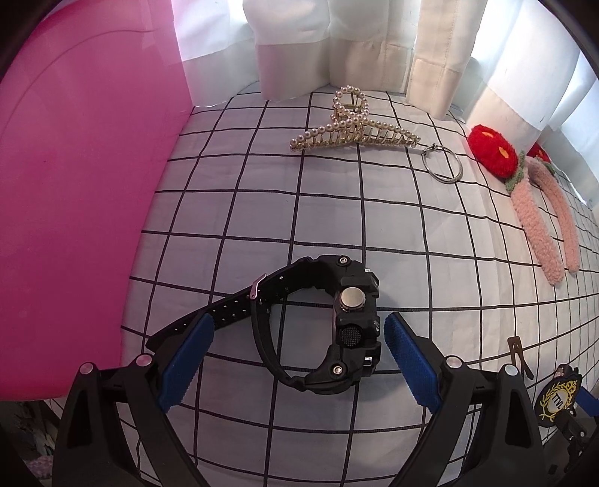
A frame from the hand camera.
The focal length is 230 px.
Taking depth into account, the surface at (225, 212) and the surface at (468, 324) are 19.7 cm apart.
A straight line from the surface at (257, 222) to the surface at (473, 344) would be 18.2 cm long.
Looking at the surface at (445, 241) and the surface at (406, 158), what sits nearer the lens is the surface at (445, 241).
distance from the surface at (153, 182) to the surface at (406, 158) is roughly 22.6 cm
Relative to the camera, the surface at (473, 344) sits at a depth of 12.0 cm.
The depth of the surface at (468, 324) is 12.6 cm.
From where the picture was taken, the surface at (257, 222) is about 15.9 cm away.
